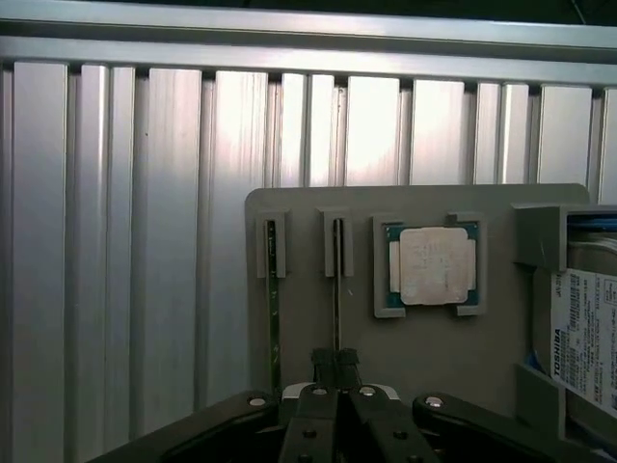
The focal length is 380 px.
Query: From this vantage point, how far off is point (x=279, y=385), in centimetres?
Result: 22.2 centimetres.
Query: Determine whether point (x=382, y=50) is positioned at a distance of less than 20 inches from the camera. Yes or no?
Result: Yes.
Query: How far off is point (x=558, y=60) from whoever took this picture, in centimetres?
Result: 23.3 centimetres.
